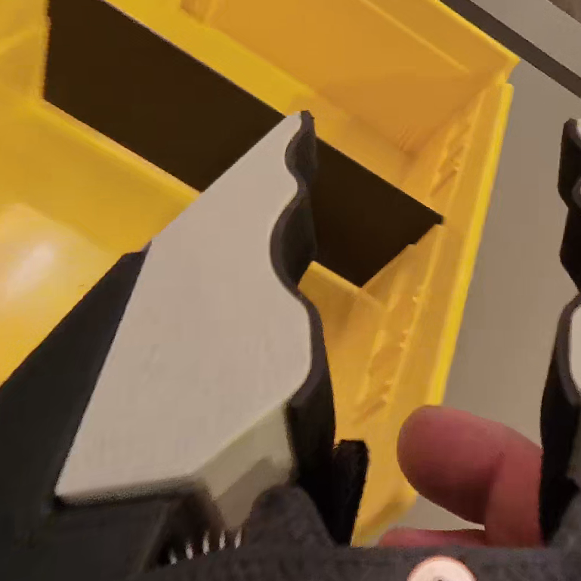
Operator: What's the distance to the spot at column 46, row 518 from the camera position?
Options: 3.7 cm | 7.1 cm | 13.5 cm | 25.9 cm
Robot: 7.1 cm
Operator: What's the distance to the spot at column 576, row 170 from the camera position?
Options: 10.7 cm | 6.4 cm
Robot: 10.7 cm
Operator: What's the distance to the spot at column 177, row 442 from the camera position?
Options: 7.4 cm | 15.8 cm
Robot: 7.4 cm
Operator: What's the distance to the spot at column 152, row 477 from the camera position?
Options: 15.4 cm | 10.5 cm | 22.6 cm | 7.2 cm
Robot: 7.2 cm
Operator: What's the distance to the spot at column 343, row 7 from the camera position?
Options: 159.3 cm | 58.6 cm | 96.6 cm | 35.5 cm
Robot: 35.5 cm
